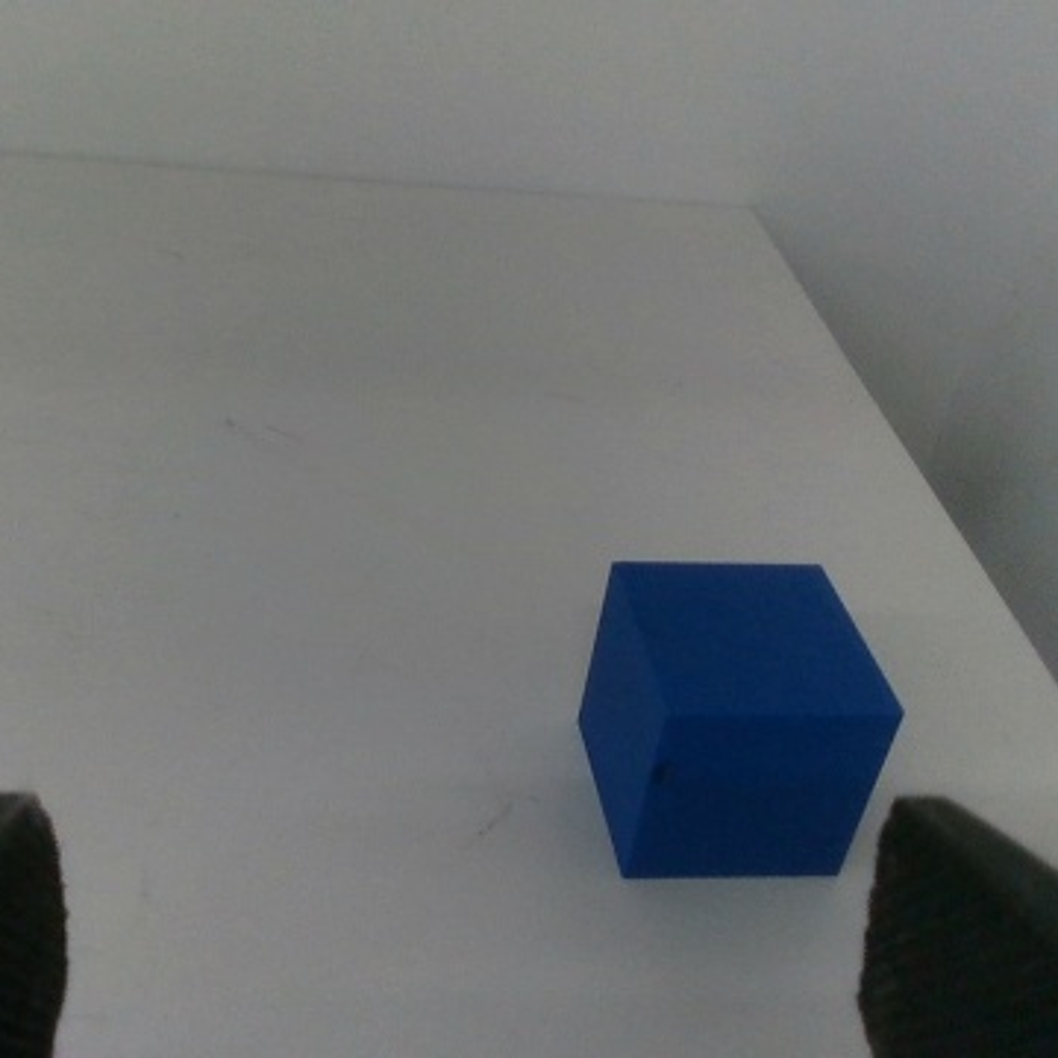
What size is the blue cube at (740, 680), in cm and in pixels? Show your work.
Real size: about 7.1 cm
Edges: (740, 565), (740, 877)
Size in the image = 877 - 565 = 312 px
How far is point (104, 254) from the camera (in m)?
0.535
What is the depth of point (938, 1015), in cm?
10.4
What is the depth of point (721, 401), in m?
0.488
